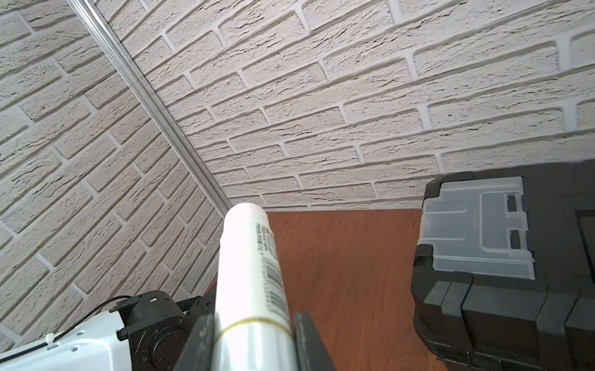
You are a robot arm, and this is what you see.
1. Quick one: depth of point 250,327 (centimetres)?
7.7 cm
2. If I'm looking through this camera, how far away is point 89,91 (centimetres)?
64.2 cm
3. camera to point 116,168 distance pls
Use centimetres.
68.2 cm
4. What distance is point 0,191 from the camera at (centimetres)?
49.3 cm
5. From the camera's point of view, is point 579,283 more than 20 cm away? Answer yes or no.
Yes
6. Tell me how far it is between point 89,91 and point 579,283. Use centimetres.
86.0 cm
